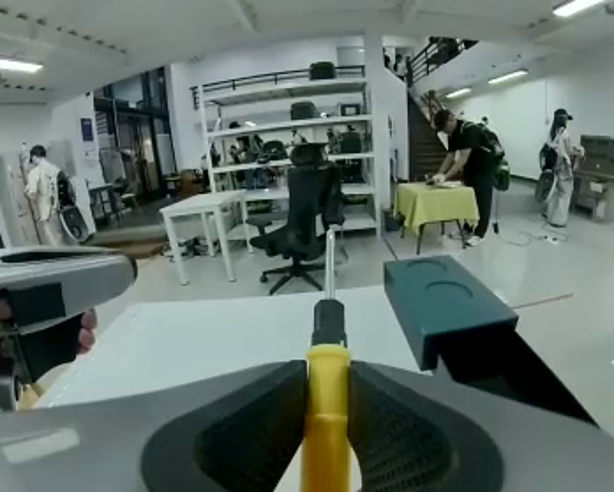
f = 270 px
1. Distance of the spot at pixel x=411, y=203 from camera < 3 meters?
yes
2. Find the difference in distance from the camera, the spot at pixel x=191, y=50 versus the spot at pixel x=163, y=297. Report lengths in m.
0.65 meters
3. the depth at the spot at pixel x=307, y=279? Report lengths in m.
2.09 meters
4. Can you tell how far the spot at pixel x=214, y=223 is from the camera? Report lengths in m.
3.37 meters
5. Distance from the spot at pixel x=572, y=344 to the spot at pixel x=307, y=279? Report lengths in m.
1.88 meters
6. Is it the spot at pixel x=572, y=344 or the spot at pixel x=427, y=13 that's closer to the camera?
the spot at pixel x=572, y=344
